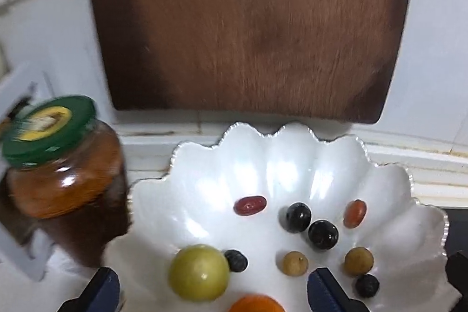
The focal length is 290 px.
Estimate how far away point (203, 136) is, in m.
0.324
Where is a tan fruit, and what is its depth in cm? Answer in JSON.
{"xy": [358, 261], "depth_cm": 22.5}
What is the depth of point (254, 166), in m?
0.293
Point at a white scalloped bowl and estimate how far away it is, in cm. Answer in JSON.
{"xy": [263, 167], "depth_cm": 29.5}
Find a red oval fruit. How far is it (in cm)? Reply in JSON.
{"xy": [250, 206], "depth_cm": 27.9}
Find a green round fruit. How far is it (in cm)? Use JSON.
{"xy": [199, 272], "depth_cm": 20.5}
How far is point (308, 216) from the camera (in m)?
0.259
